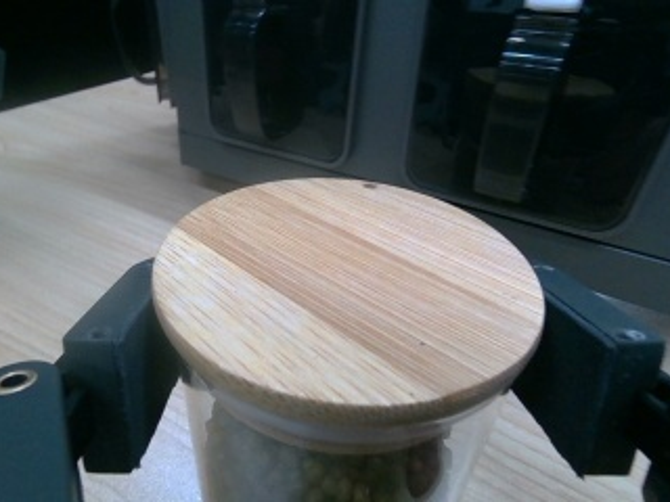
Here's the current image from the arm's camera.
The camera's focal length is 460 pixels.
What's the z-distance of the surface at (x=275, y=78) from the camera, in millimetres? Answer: The surface at (x=275, y=78) sits about 240mm away.
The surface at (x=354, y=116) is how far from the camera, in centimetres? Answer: 24.1cm from the camera.
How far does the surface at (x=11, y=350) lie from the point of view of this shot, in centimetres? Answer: I'd say 18.6cm.
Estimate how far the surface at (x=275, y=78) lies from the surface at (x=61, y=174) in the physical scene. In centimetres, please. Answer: I'd say 18.7cm.
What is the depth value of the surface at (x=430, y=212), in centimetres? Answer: 9.7cm, roughly.
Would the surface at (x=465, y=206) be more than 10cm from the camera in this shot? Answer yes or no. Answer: Yes.
